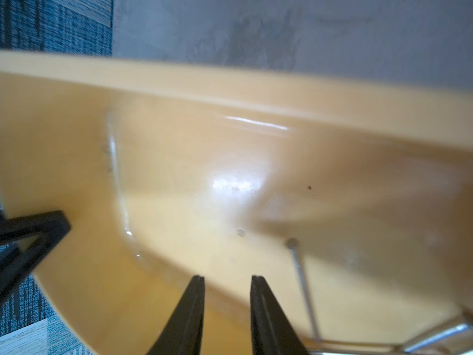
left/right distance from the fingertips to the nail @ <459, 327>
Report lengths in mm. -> That's 113 millimeters right.
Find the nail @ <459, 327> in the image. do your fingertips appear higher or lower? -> In the image, the fingertips appear higher than the nail @ <459, 327>.
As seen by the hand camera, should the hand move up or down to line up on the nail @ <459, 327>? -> In the picture, down.
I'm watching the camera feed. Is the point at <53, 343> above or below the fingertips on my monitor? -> The point at <53, 343> appears below the fingertips in the 2D image.
